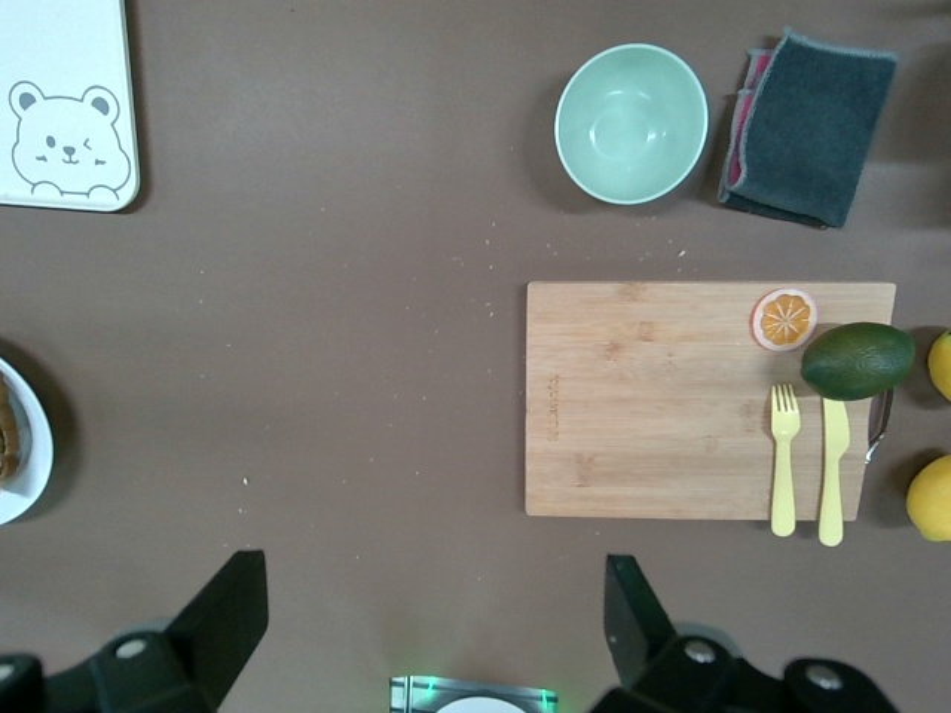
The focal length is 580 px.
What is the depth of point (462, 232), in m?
0.535
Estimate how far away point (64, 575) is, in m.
0.665
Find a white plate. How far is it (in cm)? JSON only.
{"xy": [21, 489], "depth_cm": 61.2}
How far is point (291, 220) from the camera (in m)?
0.544
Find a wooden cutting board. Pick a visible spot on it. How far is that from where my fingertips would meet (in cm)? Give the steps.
Where the fingertips would meet: pixel (441, 568), depth ≈ 16.4 cm
Wooden cutting board: pixel (648, 375), depth ≈ 54.1 cm
Forward = object depth - fingertip depth = 54.1 - 16.4 = 37.7 cm
Right of the fingertips ≈ 17.0 cm
Down from the fingertips ≈ -4.5 cm
Straight-line distance = sqrt(forward^2 + right^2 + down^2) = sqrt(37.7^2 + 17.0^2 + (-4.5)^2) = 41.6 cm
